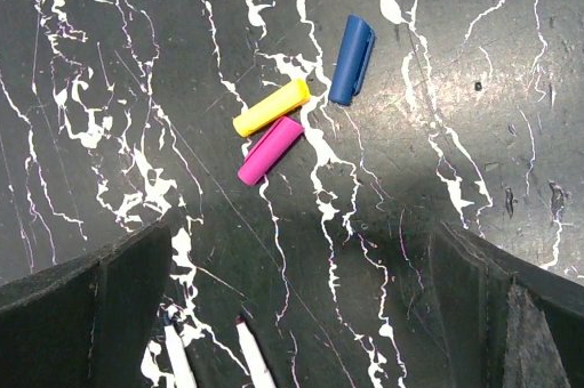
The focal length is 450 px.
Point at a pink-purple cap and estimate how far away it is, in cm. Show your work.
Location: (284, 132)
Edges: (241, 180), (294, 121)
Size in pixels = √((294 − 241)² + (180 − 121)²) = 79 px
Real size ≈ 4.1 cm
Distance from the camera = focal length × real size / size in pixels = 450 × 4.1 / 79 = 23.4 cm
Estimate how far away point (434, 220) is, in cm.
22.4
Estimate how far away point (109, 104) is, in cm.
25.5
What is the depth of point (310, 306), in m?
0.240
